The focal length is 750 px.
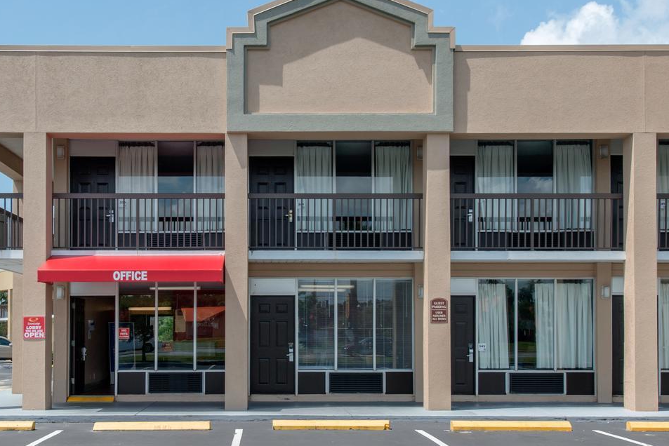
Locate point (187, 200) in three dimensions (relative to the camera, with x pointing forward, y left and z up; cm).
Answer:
(1597, 312, 48)

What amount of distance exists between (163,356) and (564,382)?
8542mm

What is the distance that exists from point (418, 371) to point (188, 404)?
4820 mm

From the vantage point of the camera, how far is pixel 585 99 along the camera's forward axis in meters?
14.8

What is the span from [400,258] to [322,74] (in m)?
3.96

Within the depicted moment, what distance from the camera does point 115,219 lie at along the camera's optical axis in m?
15.7

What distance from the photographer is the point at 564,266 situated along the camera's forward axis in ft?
53.0

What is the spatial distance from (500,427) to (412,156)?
19.7 ft

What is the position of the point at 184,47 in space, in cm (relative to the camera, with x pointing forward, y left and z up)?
(1481, 296, 347)

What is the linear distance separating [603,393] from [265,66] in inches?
386

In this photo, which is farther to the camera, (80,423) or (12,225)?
(12,225)

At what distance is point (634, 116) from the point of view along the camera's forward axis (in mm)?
14773

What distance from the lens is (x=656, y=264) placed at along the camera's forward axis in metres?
14.9

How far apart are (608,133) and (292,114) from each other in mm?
6249

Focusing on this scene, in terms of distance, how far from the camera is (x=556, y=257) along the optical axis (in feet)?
49.2

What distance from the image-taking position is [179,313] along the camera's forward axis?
16.2 m

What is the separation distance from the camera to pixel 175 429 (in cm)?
1308

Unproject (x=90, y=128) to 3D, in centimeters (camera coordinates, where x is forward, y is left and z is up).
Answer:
(1476, 479, 185)

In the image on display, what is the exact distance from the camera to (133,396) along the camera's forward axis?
16.0 metres
